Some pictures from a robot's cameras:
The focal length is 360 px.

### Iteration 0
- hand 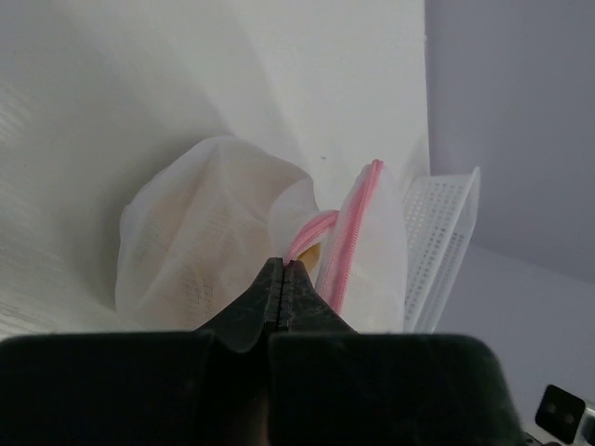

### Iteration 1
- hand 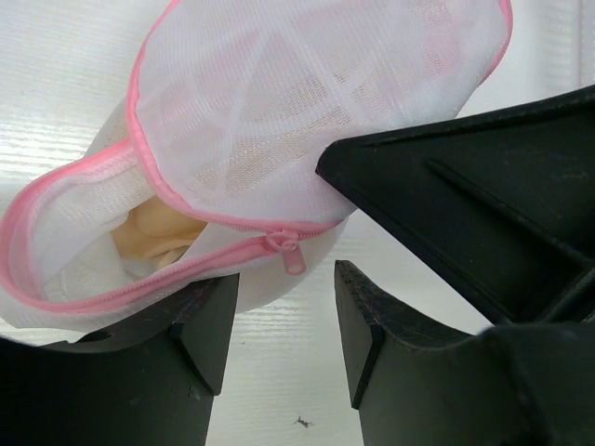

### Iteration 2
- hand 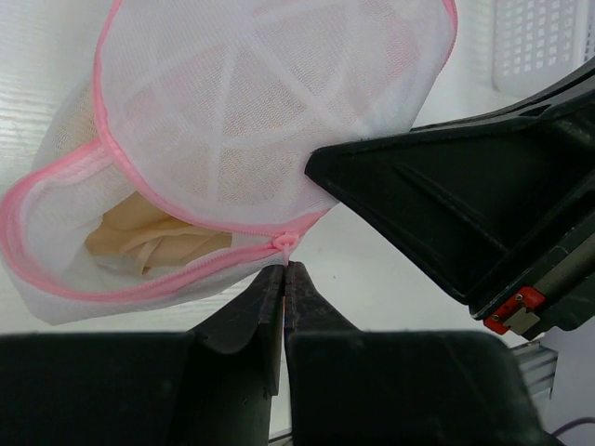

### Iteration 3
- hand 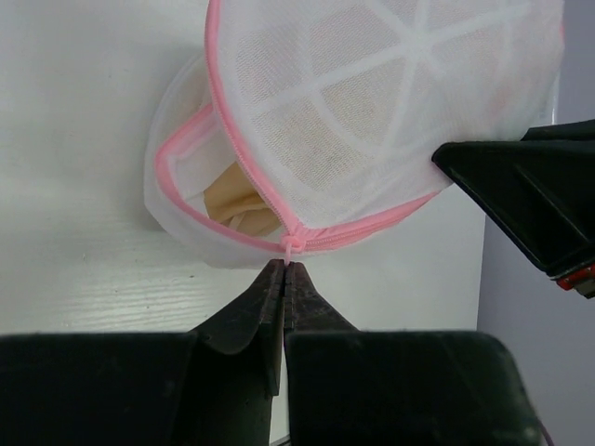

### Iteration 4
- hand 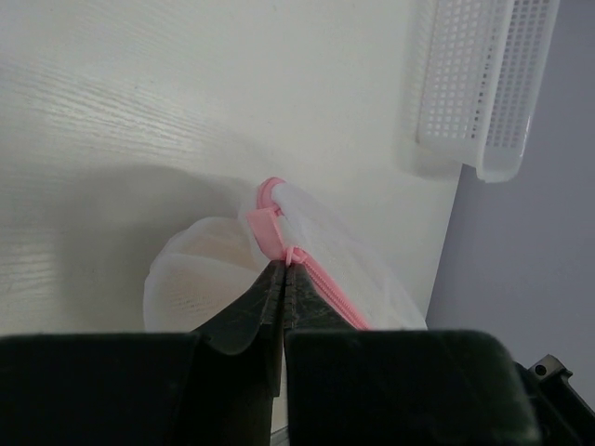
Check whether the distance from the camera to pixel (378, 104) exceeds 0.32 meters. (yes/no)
Yes

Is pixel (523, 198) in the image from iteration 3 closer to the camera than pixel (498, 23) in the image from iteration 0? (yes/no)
Yes

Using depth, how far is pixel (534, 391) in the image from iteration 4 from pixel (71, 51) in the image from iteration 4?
Roughly 0.31 meters

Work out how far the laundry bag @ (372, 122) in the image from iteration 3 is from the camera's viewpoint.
Roughly 0.17 meters

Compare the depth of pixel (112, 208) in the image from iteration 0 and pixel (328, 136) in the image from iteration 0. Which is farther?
Pixel (328, 136) in the image from iteration 0

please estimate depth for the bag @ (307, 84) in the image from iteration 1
Roughly 0.12 meters

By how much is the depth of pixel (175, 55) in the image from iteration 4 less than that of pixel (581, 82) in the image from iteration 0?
0.24 meters

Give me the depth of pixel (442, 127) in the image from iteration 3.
Roughly 0.18 meters

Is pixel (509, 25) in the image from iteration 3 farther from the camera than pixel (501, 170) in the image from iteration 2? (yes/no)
Yes

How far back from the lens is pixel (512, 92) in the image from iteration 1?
Roughly 0.34 meters

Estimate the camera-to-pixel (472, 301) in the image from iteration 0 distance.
Roughly 0.86 meters

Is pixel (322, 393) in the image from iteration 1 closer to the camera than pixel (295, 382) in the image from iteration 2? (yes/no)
No

